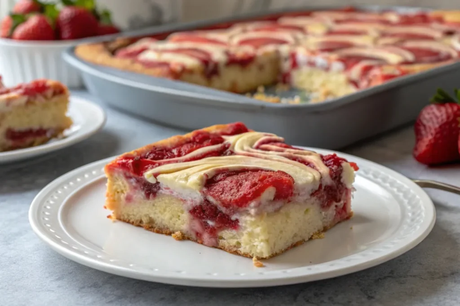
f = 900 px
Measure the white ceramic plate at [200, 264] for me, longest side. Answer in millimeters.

202

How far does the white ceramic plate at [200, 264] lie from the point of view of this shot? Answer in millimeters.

444

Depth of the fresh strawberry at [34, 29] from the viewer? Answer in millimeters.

810

